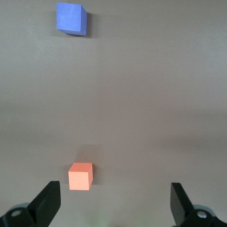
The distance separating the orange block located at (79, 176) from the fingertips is 0.441 meters.
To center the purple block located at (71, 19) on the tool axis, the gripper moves 0.128 meters to the left and 0.264 meters up.
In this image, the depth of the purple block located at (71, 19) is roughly 0.457 meters.
